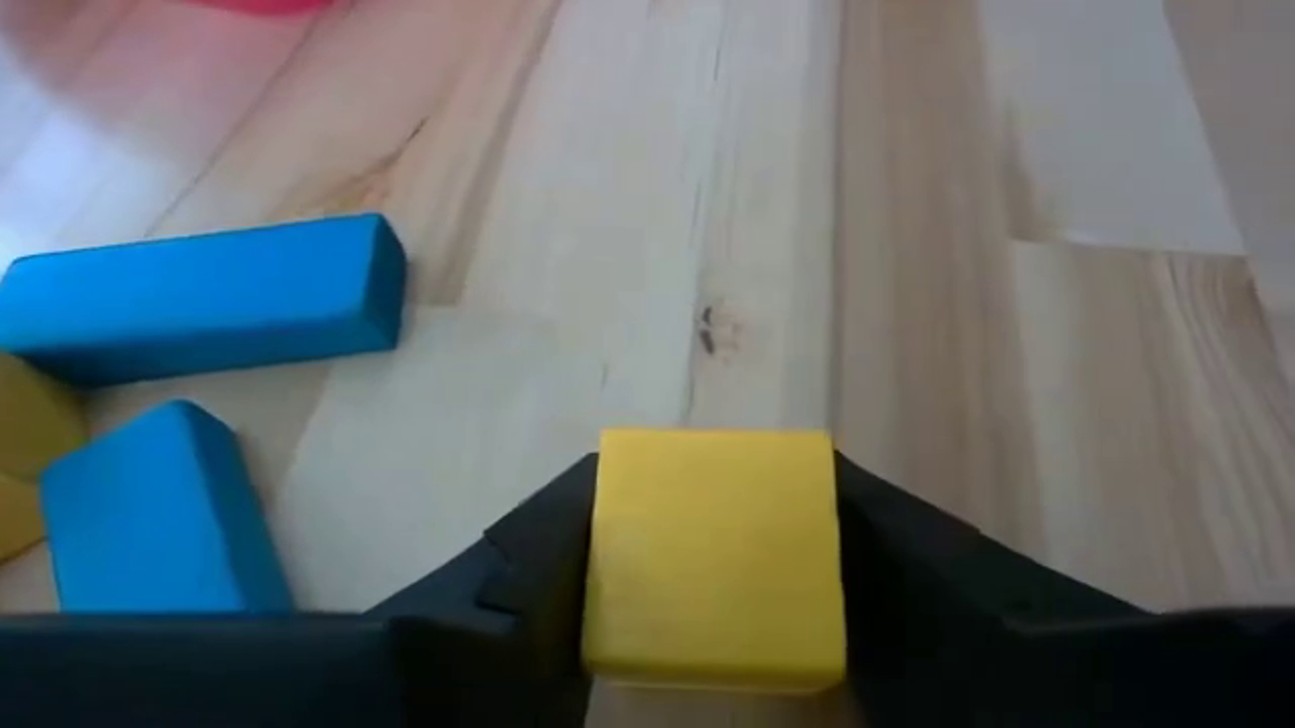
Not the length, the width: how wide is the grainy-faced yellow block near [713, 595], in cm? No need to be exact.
From the image, the width of the grainy-faced yellow block near [713, 595] is estimated at 3 centimeters.
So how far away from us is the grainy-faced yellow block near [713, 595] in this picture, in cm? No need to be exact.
The distance between the lens and the grainy-faced yellow block near [713, 595] is 8 centimeters.
